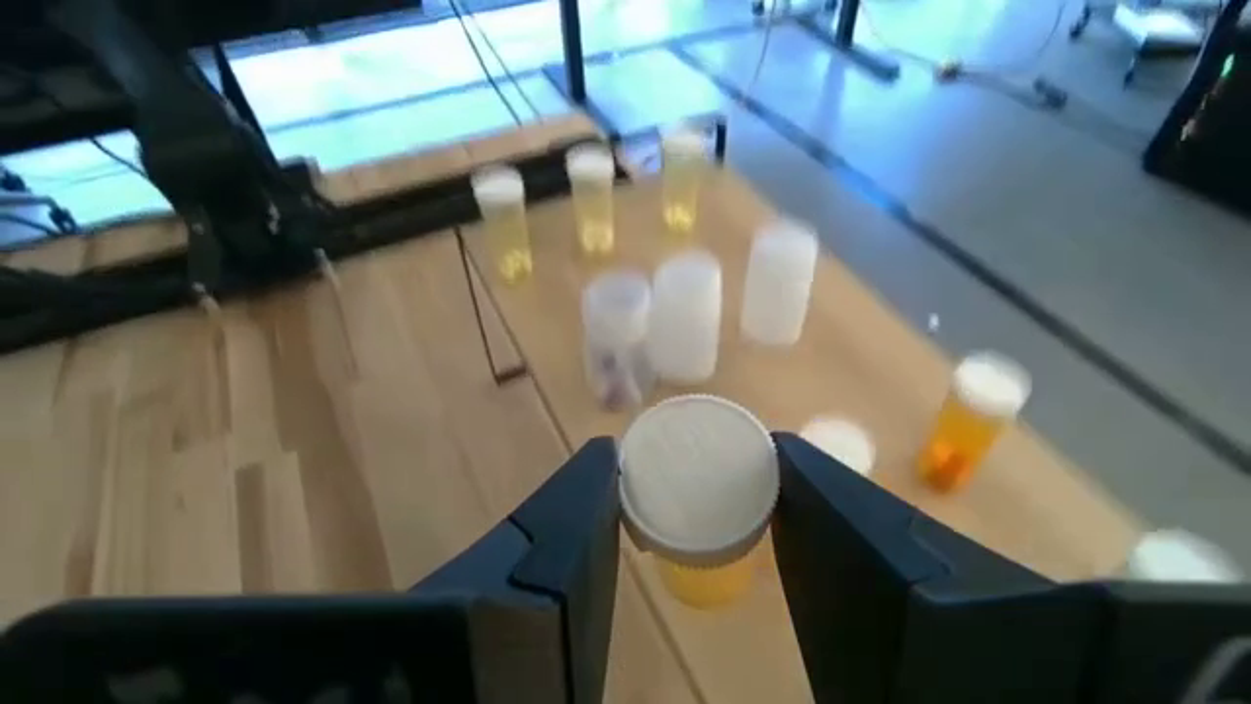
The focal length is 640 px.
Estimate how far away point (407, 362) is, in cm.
53.7
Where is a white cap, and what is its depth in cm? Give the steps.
Position in the image: (696, 442)
Opposite edges: (699, 396), (699, 566)
Size in pixels = 566 − 396 = 170 px
Physical size ≈ 2.6 cm
Distance from the camera = focal length × physical size / size in pixels = 640 × 2.6 / 170 = 9.8 cm
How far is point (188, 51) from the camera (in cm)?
50.0
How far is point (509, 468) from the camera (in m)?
0.464
